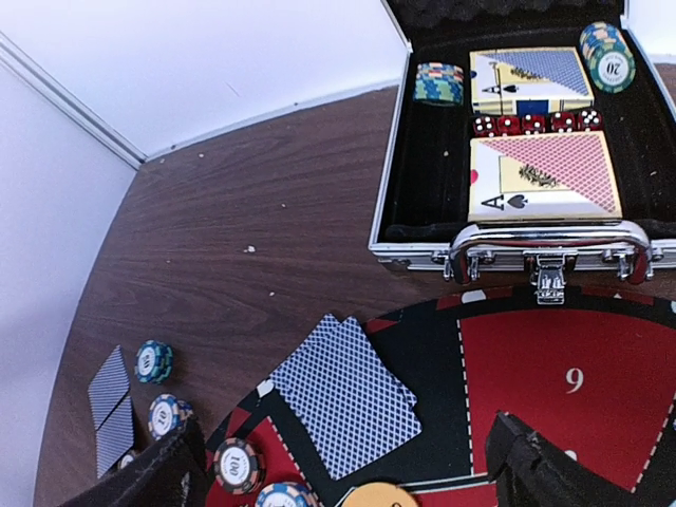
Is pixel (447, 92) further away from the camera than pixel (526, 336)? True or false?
True
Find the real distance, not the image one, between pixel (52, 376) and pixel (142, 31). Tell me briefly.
approx 515 mm
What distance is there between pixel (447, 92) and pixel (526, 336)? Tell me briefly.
Roughly 178 mm.
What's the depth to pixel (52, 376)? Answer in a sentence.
I'd estimate 409 mm.
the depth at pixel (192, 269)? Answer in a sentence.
Pixel (192, 269) sits about 335 mm away.
